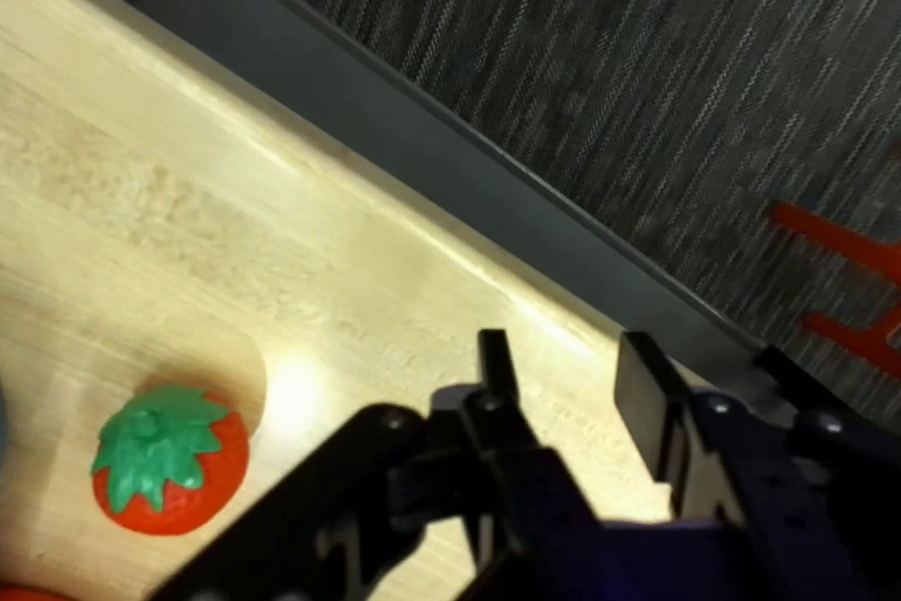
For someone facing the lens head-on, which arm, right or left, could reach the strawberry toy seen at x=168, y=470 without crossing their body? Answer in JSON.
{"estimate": "right"}

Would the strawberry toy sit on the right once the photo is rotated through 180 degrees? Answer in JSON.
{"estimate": "yes"}

